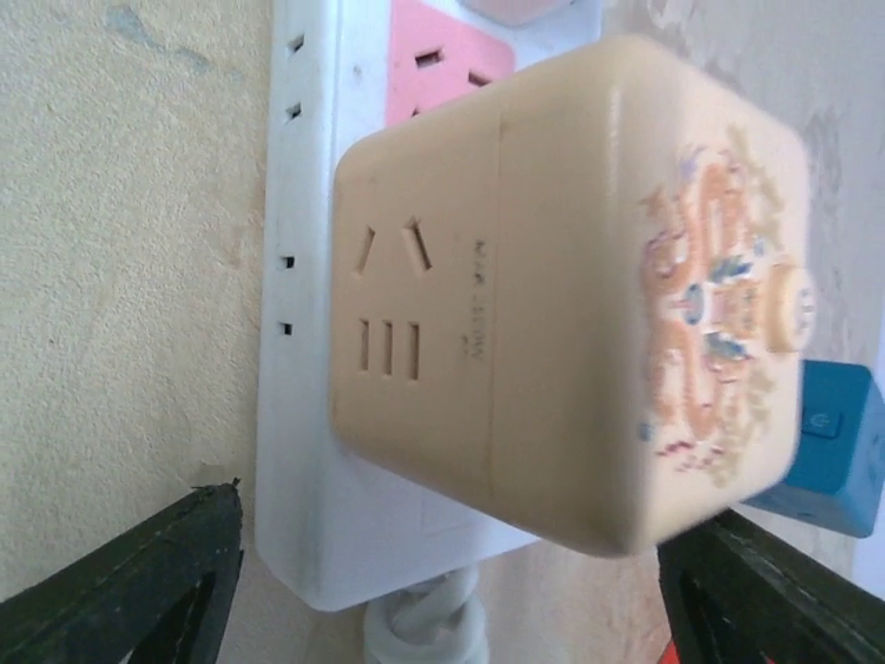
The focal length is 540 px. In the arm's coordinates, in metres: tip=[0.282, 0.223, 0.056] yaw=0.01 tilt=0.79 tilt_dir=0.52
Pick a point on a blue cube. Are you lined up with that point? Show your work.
Blue cube: at (831, 490)
Spot straight below the gripper: (395, 491)
Offset right in the image ≈ 0.189 m
Offset up in the image ≈ -0.042 m
Image right, in the arm's axes = (cos(yaw), sin(yaw)) = (cos(0.01), sin(0.01)) = (1.000, 0.010)
Image up, in the arm's axes = (-sin(yaw), cos(yaw)) = (-0.010, 1.000)
Move = offset right × image right + offset up × image up = 0.189 × (1.000, 0.010) + (-0.042) × (-0.010, 1.000) = (0.189, -0.040) m
Target = tip + move = (0.282, 0.223) + (0.189, -0.040) = (0.471, 0.183) m
Distance to move = √(0.189² + (-0.040)²) = 0.193 m
Lined up (within 0.02 m)? 0.193 ≥ 0.02, so no
